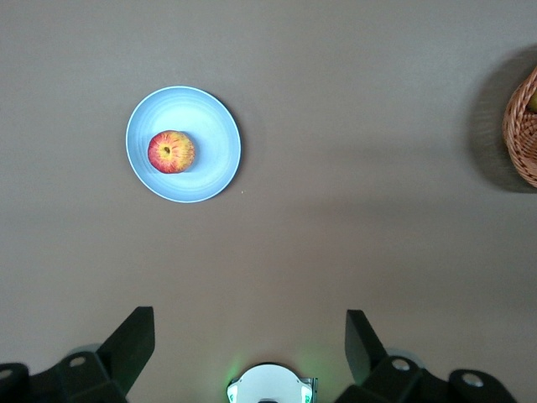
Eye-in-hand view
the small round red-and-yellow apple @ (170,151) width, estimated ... 0.075 metres
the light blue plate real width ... 0.200 metres
